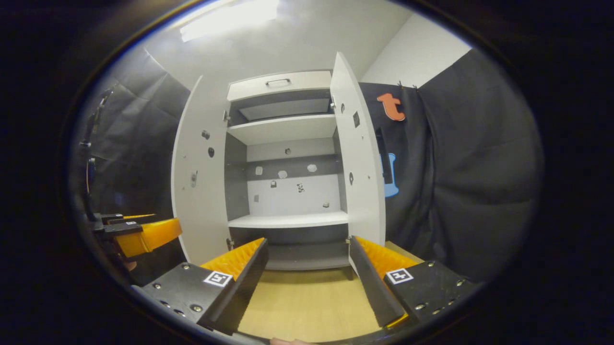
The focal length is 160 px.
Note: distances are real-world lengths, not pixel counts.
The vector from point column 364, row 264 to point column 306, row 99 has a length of 742 mm.
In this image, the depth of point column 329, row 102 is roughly 686 mm.
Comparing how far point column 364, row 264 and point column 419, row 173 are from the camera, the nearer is point column 364, row 264.
